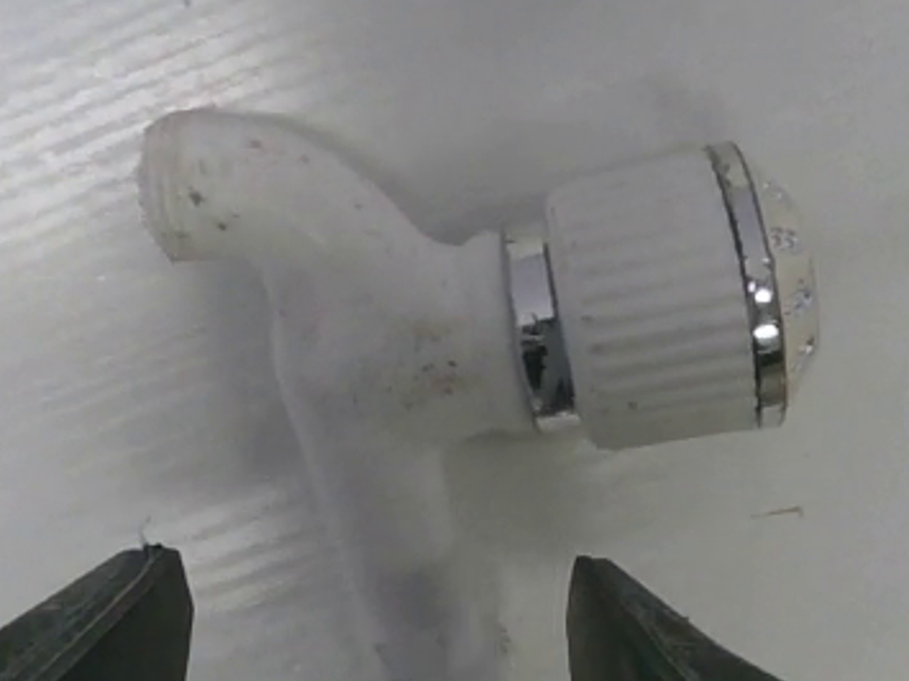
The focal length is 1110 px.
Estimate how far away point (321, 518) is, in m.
0.179
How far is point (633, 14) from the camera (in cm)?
15.3
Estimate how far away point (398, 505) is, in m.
0.157
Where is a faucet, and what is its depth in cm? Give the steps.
Position in the image: (605, 321)
Opposite edges: (305, 465), (803, 247)
Apparent size = sqrt((803 - 305)^2 + (465 - 247)^2) = 544 px
Physical size: about 7.1 cm
Depth = focal length * physical size / apparent size = 1110 * 7.1 / 544 = 14.5 cm
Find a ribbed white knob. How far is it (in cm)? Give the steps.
Position in the image: (667, 257)
Opposite edges: (661, 158), (707, 433)
Apparent size = sqrt((707 - 661)^2 + (433 - 158)^2) = 279 px
Physical size: about 3.5 cm
Depth = focal length * physical size / apparent size = 1110 * 3.5 / 279 = 13.9 cm
